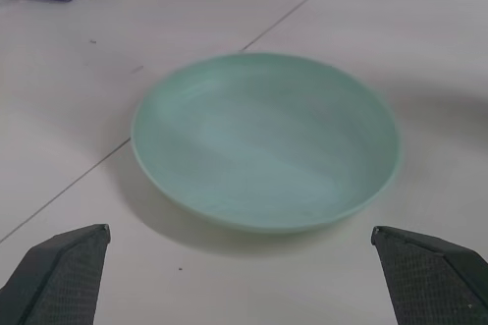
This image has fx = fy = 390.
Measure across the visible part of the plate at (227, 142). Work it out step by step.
Physical span: about 18.7 cm
Edge pixels: (132, 142), (400, 142)
Apparent span = 400 - 132 = 268 px
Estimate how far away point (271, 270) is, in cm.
23.0
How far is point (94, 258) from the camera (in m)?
0.09
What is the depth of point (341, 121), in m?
0.31
